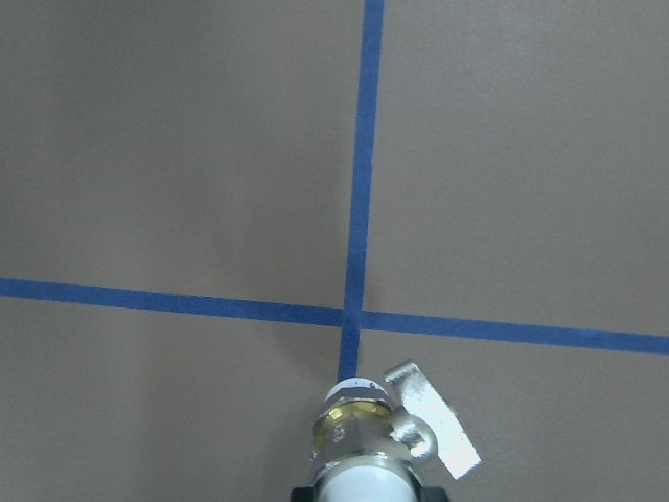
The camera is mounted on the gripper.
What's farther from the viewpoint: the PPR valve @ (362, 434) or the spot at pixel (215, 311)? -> It's the spot at pixel (215, 311).
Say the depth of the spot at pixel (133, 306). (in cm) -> Maybe 26.0 cm.
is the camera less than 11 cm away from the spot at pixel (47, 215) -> No
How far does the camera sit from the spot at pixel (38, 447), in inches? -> Depth: 10.5 in.
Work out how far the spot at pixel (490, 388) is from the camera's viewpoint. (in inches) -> It's roughly 10.4 in from the lens.
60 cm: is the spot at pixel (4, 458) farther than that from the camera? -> No
